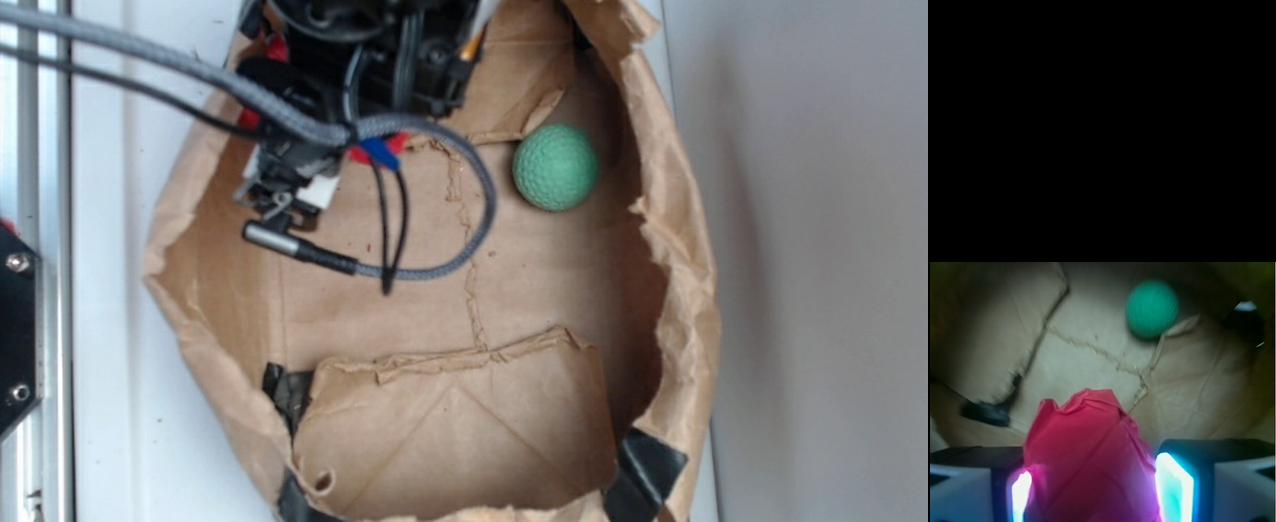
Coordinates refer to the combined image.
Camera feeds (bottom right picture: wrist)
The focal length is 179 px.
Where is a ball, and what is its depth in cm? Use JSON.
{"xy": [1152, 309], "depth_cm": 12.2}
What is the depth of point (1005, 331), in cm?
16.5
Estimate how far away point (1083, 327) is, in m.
0.16
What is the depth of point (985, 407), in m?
0.17
